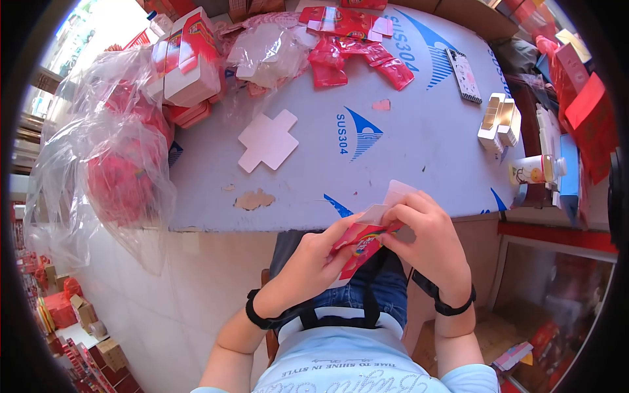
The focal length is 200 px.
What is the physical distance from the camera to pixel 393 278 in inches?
16.90

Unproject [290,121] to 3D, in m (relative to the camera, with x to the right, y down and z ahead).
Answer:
(-0.047, -0.135, 0.331)

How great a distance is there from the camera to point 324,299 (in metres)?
0.374

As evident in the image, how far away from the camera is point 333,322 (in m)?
0.323

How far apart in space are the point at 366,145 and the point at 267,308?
0.297 meters

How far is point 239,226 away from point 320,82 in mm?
299

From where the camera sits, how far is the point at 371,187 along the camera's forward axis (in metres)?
0.335

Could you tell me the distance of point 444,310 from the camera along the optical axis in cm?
20.7

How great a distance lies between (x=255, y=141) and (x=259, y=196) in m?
0.096

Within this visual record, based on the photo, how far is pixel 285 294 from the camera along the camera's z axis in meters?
0.221

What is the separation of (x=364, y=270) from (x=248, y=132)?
34.4cm

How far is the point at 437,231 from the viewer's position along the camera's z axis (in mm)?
173

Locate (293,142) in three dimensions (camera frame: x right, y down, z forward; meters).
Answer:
(-0.039, -0.096, 0.331)

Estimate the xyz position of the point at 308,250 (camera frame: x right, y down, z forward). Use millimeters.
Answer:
(-9, 55, 212)

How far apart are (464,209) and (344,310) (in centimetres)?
31.5

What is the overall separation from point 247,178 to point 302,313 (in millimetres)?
269

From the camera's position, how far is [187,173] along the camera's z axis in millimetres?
334

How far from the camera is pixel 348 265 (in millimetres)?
296
